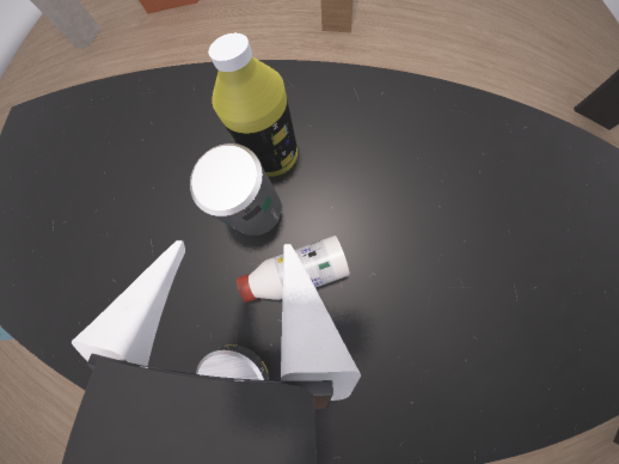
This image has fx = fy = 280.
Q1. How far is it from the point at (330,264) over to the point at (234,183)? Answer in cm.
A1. about 12.6 cm

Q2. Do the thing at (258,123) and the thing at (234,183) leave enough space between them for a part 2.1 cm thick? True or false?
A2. false

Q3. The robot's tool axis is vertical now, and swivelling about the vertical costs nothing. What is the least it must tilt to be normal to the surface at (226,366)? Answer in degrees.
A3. about 0 deg

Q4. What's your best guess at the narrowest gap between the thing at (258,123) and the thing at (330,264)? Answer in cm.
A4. about 9.9 cm

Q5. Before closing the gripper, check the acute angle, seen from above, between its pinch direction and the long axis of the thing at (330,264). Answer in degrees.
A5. about 20 deg

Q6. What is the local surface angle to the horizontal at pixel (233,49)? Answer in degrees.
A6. about 1 deg

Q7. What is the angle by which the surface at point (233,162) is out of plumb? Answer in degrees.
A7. about 90 deg

